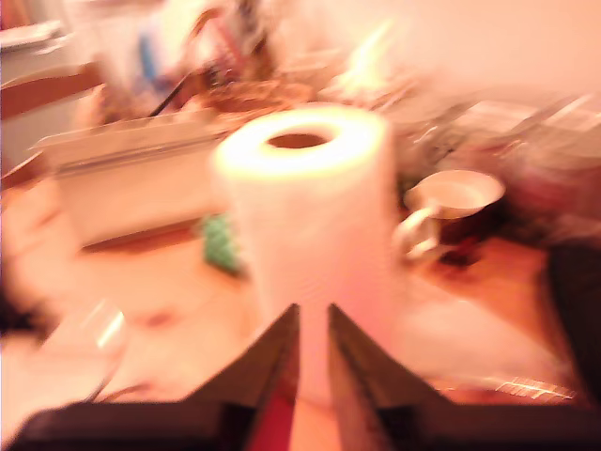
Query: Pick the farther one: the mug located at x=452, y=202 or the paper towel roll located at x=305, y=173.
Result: The mug.
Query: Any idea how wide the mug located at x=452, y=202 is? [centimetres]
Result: 8.3 centimetres.
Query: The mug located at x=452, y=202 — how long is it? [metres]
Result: 0.117 metres.
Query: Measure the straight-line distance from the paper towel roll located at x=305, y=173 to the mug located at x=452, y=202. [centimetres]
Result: 29.5 centimetres.
